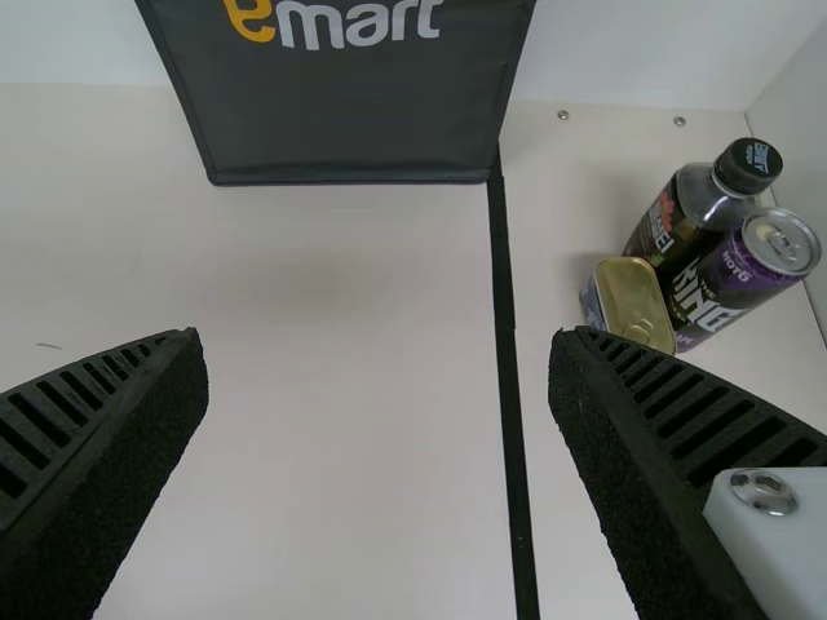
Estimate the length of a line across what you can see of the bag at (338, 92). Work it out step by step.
Actual size ≈ 28.1 cm
Endpoints: (177, 92), (509, 92)
Size in the image = 509 − 177 = 332 px
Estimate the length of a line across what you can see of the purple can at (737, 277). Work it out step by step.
Actual size ≈ 5.3 cm
Endpoints: (717, 245), (755, 306)
Size in the image = √((755 − 717)² + (306 − 245)²) = 72 px
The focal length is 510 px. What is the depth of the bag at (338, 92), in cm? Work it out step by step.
Distance = focal length × actual size ÷ size in the image = 510 × 28.1 ÷ 332 = 43.2 cm
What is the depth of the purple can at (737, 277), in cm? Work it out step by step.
Distance = focal length × actual size ÷ size in the image = 510 × 5.3 ÷ 72 = 37.5 cm
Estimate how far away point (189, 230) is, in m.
0.501
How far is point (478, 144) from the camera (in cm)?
49.2
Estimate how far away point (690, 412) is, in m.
0.083
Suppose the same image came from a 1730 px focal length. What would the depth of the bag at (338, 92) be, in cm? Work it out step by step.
Distance = focal length × actual size ÷ size in the image = 1730 × 28.1 ÷ 332 = 146.4 cm
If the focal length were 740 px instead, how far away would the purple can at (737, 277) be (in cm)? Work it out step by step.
Distance = focal length × actual size ÷ size in the image = 740 × 5.3 ÷ 72 = 54.5 cm
